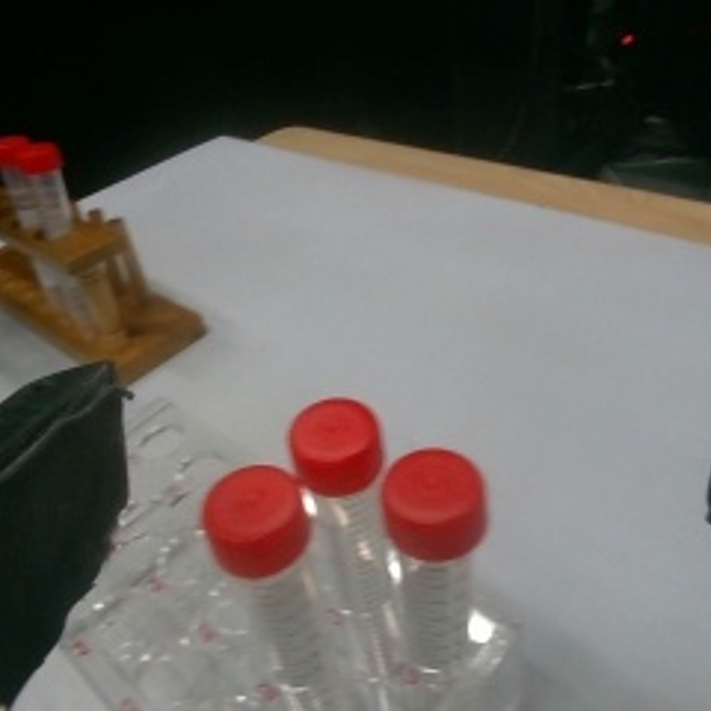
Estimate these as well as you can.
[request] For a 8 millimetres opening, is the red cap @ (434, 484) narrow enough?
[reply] Nope
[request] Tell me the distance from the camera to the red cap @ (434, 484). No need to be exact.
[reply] 125 millimetres
